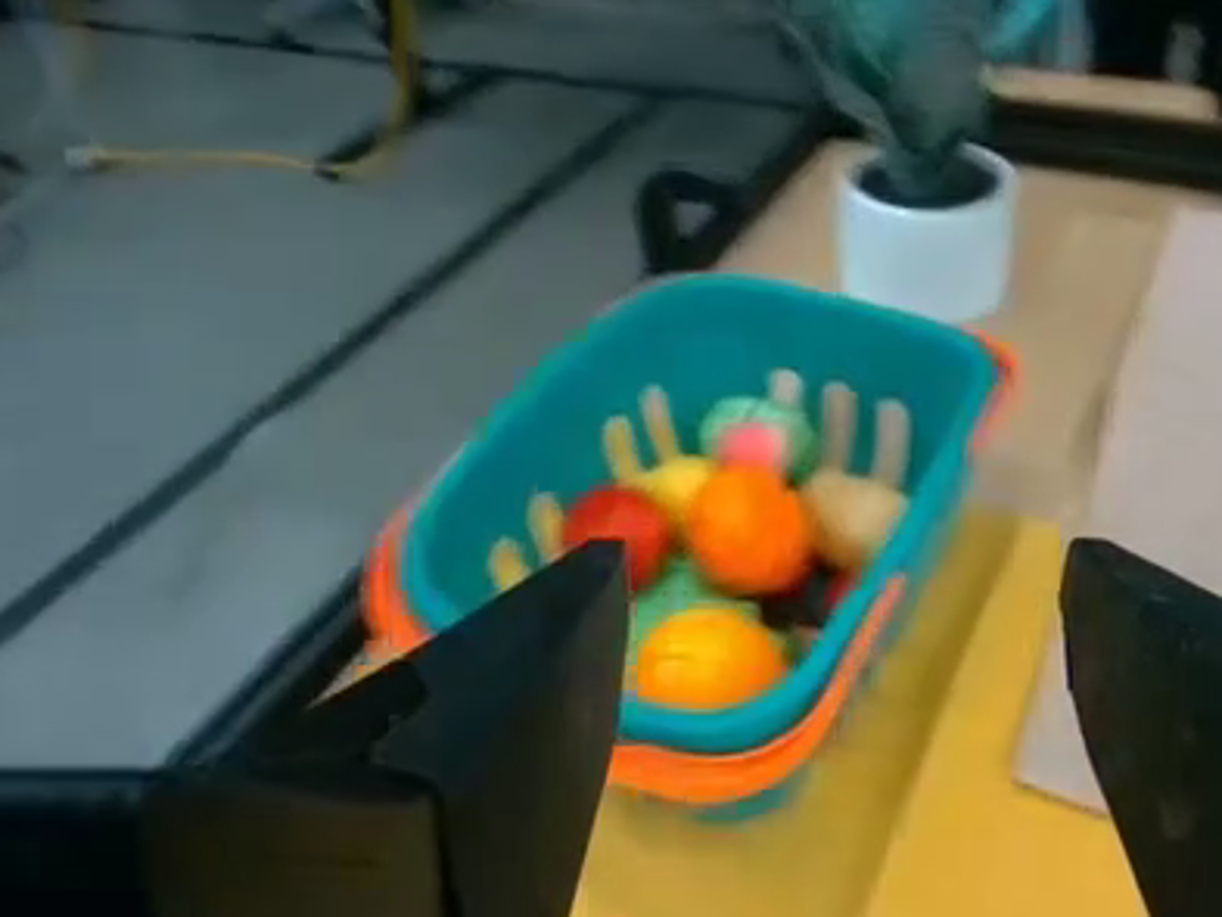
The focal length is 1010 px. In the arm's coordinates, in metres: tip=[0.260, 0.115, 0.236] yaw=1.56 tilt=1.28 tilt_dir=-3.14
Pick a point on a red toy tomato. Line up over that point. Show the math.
Red toy tomato: at (617, 514)
Going straight down, the gripper lands: below the picture
Offset right in the picture ≈ -0.069 m
Offset up in the picture ≈ 0.215 m
Picture right, in the arm's axes = (cos(yaw), sin(yaw)) = (cos(1.56), sin(1.56)) = (0.011, 1.000)
Picture up, in the arm's axes = (-sin(yaw), cos(yaw)) = (-1.000, 0.011)
Move = offset right × picture right + offset up × picture up = -0.069 × (0.011, 1.000) + 0.215 × (-1.000, 0.011) = (-0.216, -0.067) m
Goal = tip + move = (0.260, 0.115) + (-0.216, -0.067) = (0.044, 0.048) m
Distance to move = √((-0.216)² + (-0.067)²) = 0.226 m
Already lined up (within 0.02 m)? 0.226 ≥ 0.02, so no
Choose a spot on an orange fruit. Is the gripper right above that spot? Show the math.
Orange fruit: at (747, 529)
Going straight down, the gripper lands: below the picture
Offset right in the picture ≈ -0.018 m
Offset up in the picture ≈ 0.203 m
Picture right, in the arm's axes = (cos(yaw), sin(yaw)) = (cos(1.56), sin(1.56)) = (0.011, 1.000)
Picture up, in the arm's axes = (-sin(yaw), cos(yaw)) = (-1.000, 0.011)
Move = offset right × picture right + offset up × picture up = -0.018 × (0.011, 1.000) + 0.203 × (-1.000, 0.011) = (-0.203, -0.016) m
Goal = tip + move = (0.260, 0.115) + (-0.203, -0.016) = (0.057, 0.099) m
Distance to move = √((-0.203)² + (-0.016)²) = 0.204 m
Lined up (within 0.02 m)? 0.204 ≥ 0.02, so no
